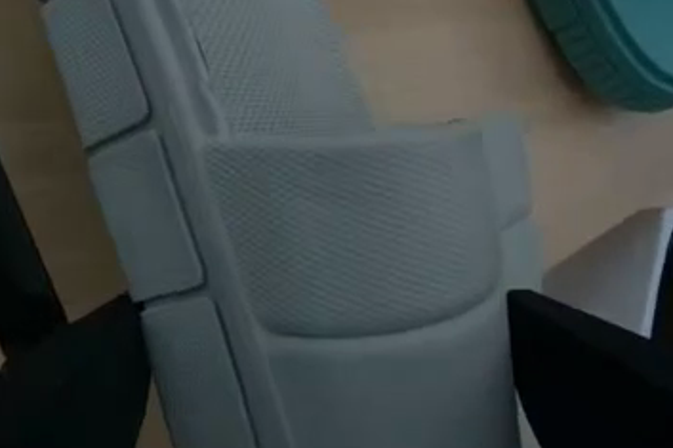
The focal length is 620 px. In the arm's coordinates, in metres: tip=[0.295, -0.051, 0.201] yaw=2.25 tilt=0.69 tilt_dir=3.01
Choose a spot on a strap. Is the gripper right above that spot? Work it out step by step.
Strap: at (469, 342)
Where the gripper would land: (330, 323)
Offset right in the picture ~ 0.006 m
Offset up in the picture ~ -0.002 m
Picture right, in the arm's axes = (cos(yaw), sin(yaw)) = (cos(2.25), sin(2.25)) = (-0.628, 0.778)
Picture up, in the arm's axes = (-sin(yaw), cos(yaw)) = (-0.778, -0.628)
Move = offset right * picture right + offset up * picture up = 0.006 * (-0.628, 0.778) + (-0.002) * (-0.778, -0.628) = (-0.002, 0.006) m
New position = tip + move = (0.295, -0.051) + (-0.002, 0.006) = (0.293, -0.045) m
Distance to move = sqrt((-0.002)**2 + 0.006**2) = 0.006 m
Lined up (within 0.02 m)? 0.006 < 0.02, so yes
